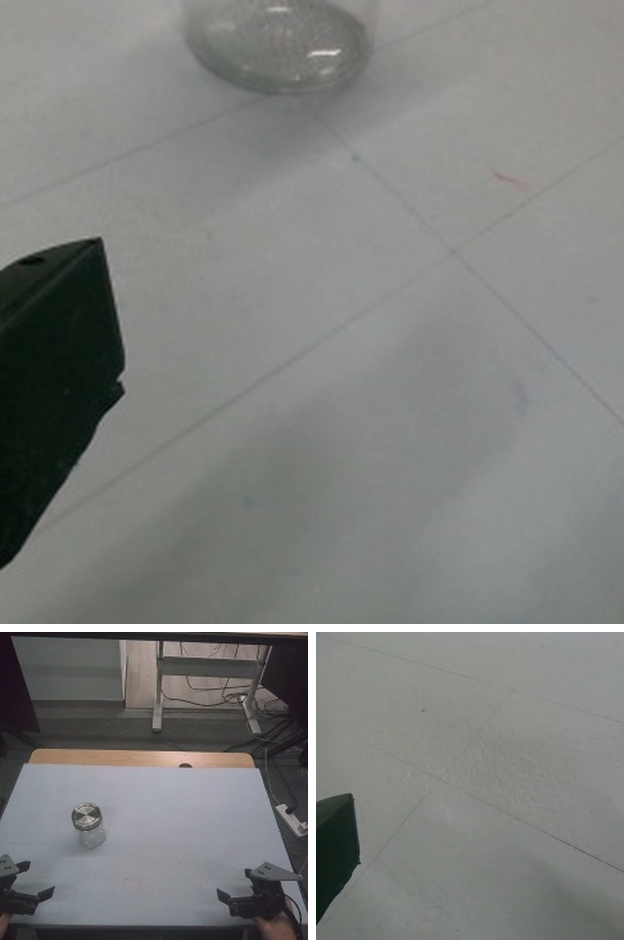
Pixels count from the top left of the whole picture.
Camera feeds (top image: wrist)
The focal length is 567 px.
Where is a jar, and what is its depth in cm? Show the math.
Location: (276, 42)
Edges: (191, 47), (368, 47)
Size in the image = 368 - 191 = 177 px
Physical size ≈ 7.0 cm
Distance from the camera = focal length * physical size / size in the image = 567 * 7.0 / 177 = 22.4 cm
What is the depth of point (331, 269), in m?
0.17
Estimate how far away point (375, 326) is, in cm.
16.8
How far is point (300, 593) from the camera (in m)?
0.13
